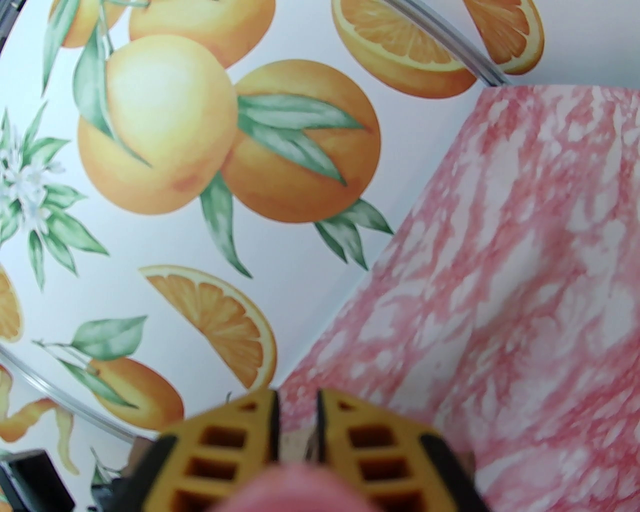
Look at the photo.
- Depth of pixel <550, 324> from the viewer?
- 20.9 cm
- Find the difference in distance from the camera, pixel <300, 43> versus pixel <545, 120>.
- 15.5 cm
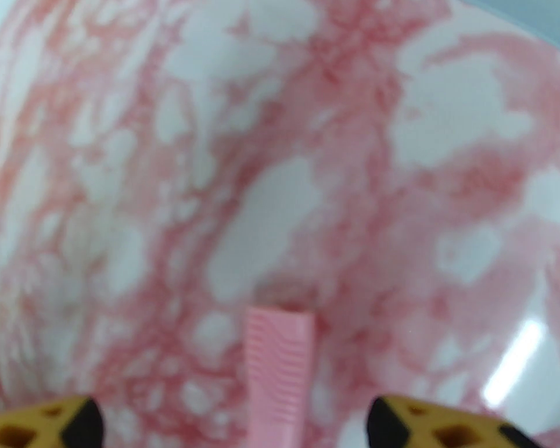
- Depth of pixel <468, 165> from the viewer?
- 17.0 cm
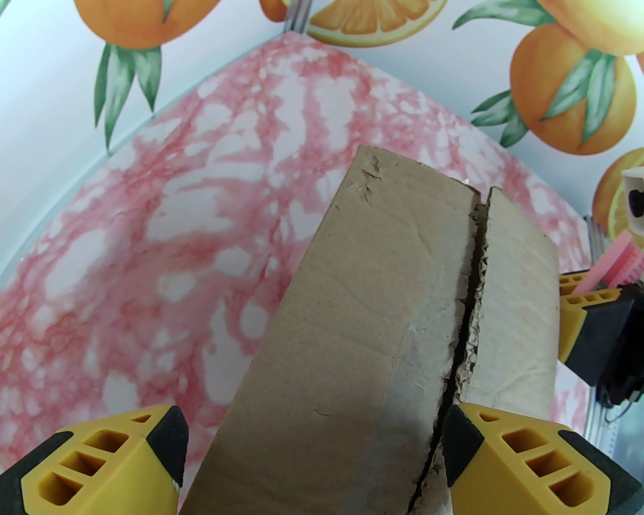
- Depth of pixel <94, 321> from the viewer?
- 23.6 cm
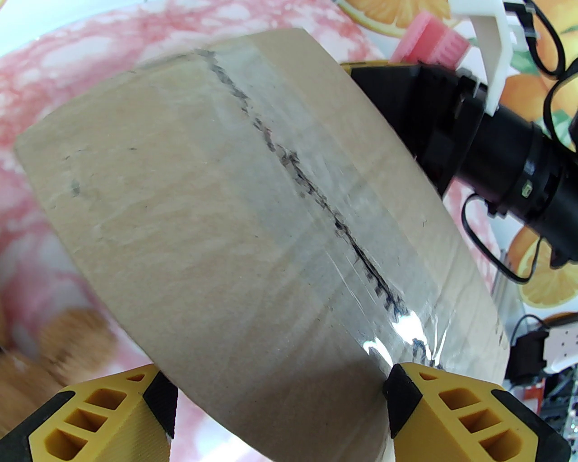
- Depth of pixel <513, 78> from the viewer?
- 38.2 cm
